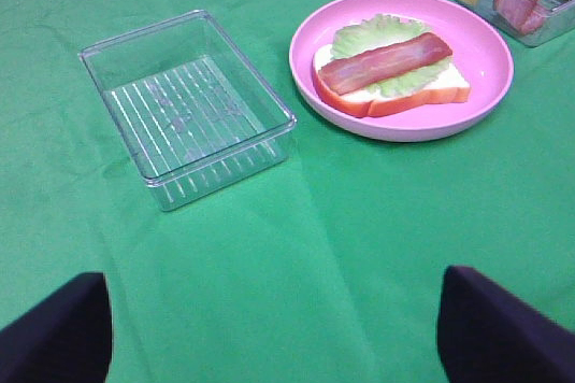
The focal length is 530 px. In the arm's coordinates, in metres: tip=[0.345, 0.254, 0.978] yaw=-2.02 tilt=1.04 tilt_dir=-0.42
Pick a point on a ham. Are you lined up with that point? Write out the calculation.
Ham: at (345, 74)
Spot straight below the gripper: below the picture
Gap right in the picture ≈ 0.064 m
Gap up in the picture ≈ 0.328 m
Picture right, in the arm's axes = (cos(yaw), sin(yaw)) = (cos(-2.02), sin(-2.02)) = (-0.434, -0.901)
Picture up, in the arm's axes = (-sin(yaw), cos(yaw)) = (0.901, -0.434)
Move = gap right × picture right + gap up × picture up = 0.064 × (-0.434, -0.901) + 0.328 × (0.901, -0.434) = (0.268, -0.200) m
Goal = tip + move = (0.345, 0.254) + (0.268, -0.200) = (0.613, 0.054) m
Distance to move = √(0.268² + (-0.200)²) = 0.334 m
Lined up (within 0.02 m)? 0.334 ≥ 0.02, so no
